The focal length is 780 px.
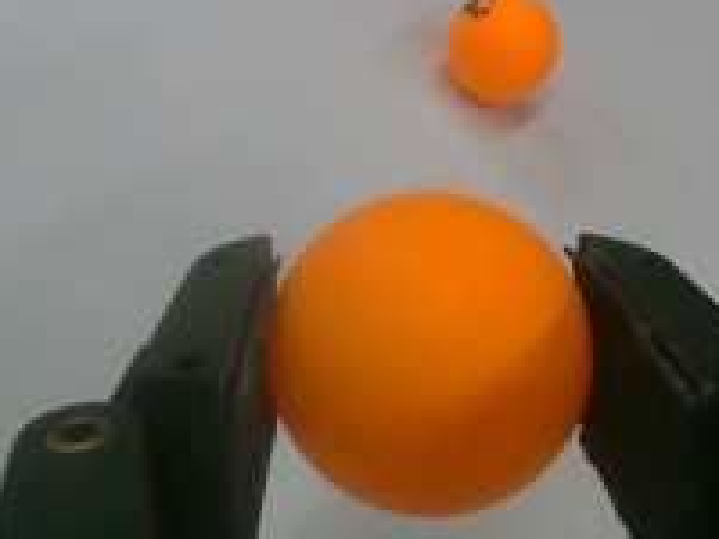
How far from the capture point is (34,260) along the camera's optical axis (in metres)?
0.21

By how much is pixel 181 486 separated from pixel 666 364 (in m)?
0.05

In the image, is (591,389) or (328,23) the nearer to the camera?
(591,389)

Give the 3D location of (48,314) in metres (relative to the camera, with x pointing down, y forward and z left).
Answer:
(0.012, 0.201, 0.081)

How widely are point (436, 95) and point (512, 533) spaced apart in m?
0.16

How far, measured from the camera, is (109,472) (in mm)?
64

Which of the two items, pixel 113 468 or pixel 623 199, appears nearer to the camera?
pixel 113 468

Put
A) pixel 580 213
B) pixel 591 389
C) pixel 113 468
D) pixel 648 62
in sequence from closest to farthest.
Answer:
pixel 113 468
pixel 591 389
pixel 580 213
pixel 648 62

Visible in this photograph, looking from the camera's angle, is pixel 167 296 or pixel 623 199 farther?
pixel 623 199

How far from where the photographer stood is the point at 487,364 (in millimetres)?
77

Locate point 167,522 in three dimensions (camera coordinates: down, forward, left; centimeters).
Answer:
(2.4, 7.3, 1.8)

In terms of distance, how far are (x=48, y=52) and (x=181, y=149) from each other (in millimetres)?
54

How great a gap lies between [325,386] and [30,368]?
136mm

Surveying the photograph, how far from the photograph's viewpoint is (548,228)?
0.890ft

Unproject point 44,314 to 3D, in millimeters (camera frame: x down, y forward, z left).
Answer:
(12, 201, 81)

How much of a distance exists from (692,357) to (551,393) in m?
0.01

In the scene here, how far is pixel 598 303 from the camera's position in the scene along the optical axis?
0.09 metres

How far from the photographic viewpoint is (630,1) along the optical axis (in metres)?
0.36

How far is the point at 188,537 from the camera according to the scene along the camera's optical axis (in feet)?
0.24

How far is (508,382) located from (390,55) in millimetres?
234

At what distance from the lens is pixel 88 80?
0.799 feet

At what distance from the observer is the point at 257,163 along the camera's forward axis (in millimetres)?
247

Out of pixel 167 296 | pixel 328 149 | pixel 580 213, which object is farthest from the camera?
pixel 580 213
